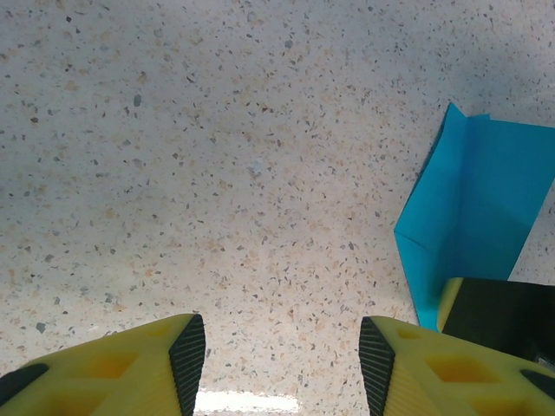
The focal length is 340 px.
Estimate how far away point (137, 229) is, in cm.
15.3
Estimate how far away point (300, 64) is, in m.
0.185
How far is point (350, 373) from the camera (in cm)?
19.9
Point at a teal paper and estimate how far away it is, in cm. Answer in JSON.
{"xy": [465, 223], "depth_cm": 22.8}
